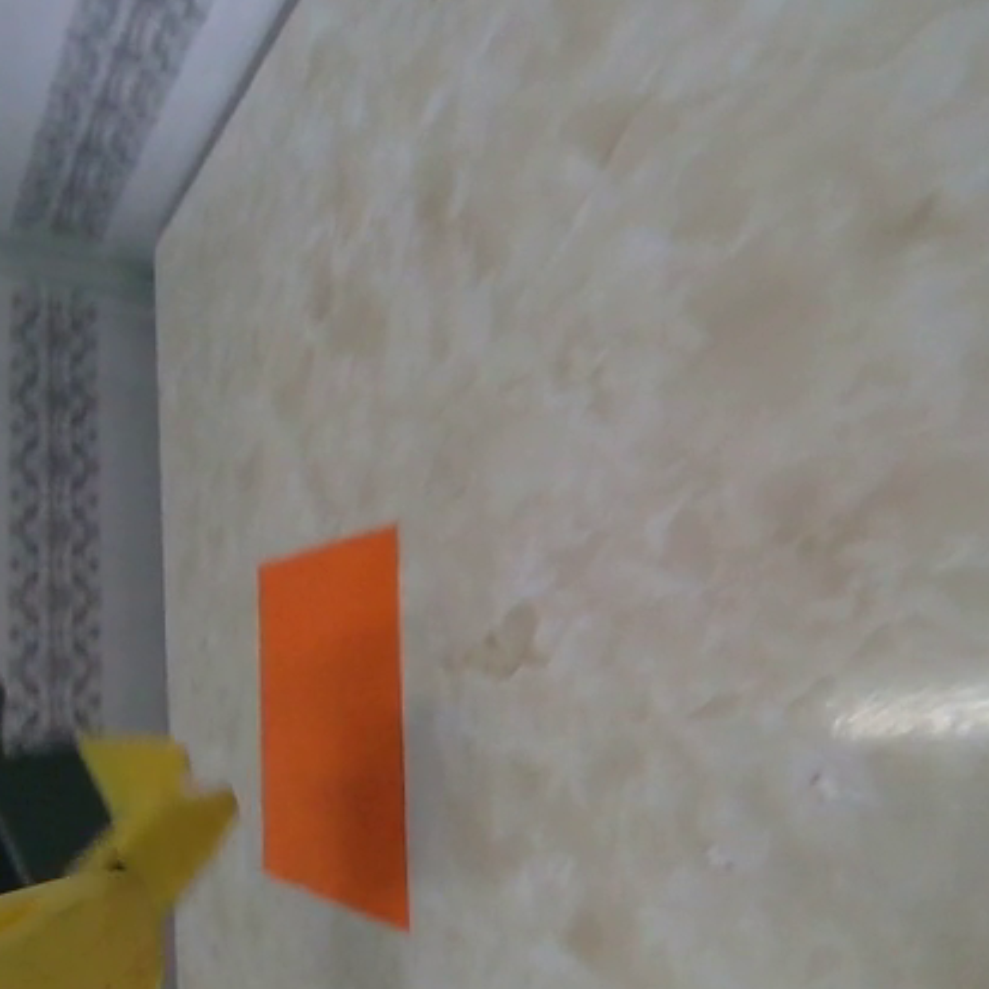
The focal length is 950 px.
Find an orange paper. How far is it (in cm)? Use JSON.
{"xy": [331, 611], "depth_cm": 51.9}
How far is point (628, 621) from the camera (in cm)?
32.7
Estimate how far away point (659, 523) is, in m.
0.32
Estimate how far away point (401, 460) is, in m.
0.46
